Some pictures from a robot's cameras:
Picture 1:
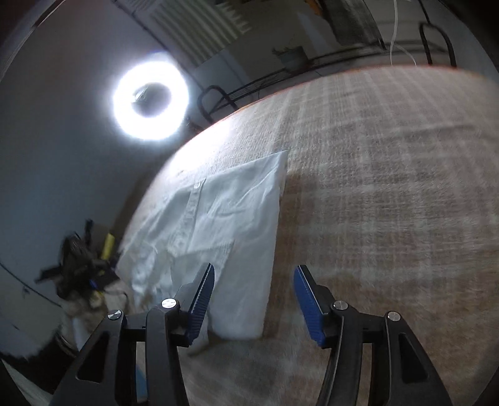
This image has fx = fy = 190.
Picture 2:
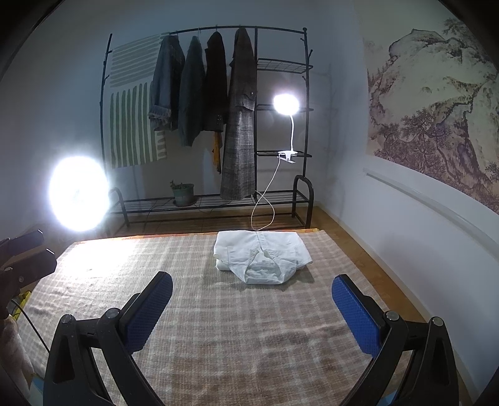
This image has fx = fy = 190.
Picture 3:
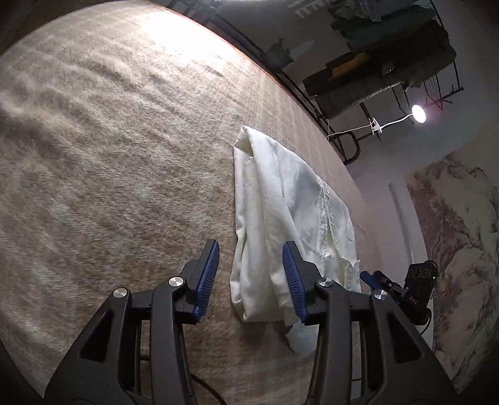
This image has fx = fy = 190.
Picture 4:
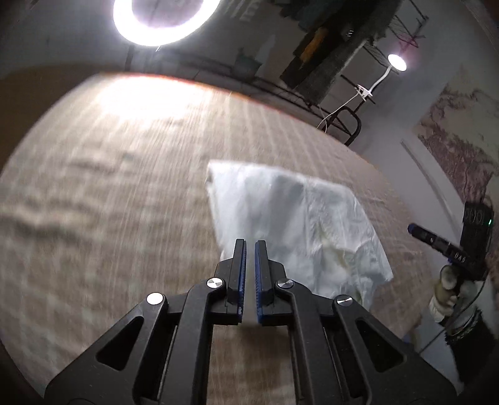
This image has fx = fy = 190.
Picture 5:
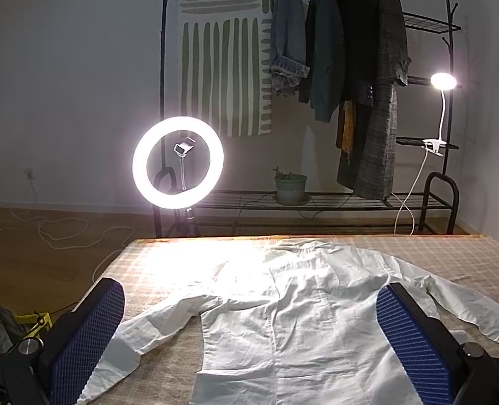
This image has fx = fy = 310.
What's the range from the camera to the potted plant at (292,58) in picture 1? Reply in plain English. About 72.9 cm.
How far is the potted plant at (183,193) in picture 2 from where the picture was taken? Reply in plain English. The depth is 121.8 cm.
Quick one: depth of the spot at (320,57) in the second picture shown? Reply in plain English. 123.2 cm, roughly.
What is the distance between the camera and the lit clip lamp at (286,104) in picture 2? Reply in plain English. Its depth is about 86.1 cm.
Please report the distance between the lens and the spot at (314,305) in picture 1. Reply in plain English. It's roughly 8.1 cm from the lens.
